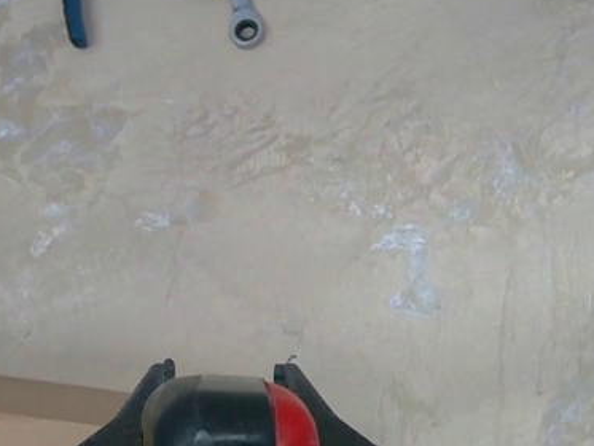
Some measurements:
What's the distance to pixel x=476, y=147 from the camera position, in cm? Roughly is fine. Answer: Roughly 45 centimetres from the viewpoint.
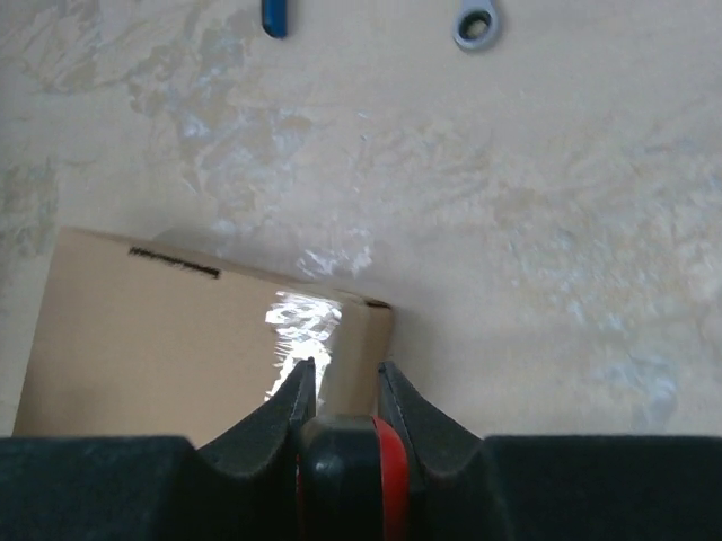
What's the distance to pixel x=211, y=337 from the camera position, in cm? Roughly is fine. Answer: Roughly 23 centimetres from the viewpoint.
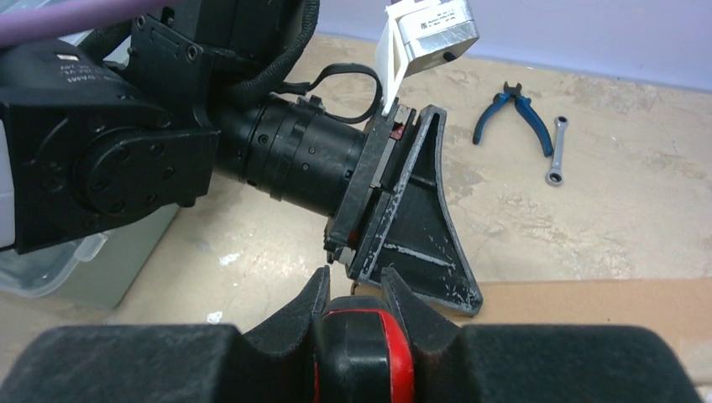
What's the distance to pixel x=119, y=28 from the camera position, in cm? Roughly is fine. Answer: Roughly 18 centimetres from the viewpoint.
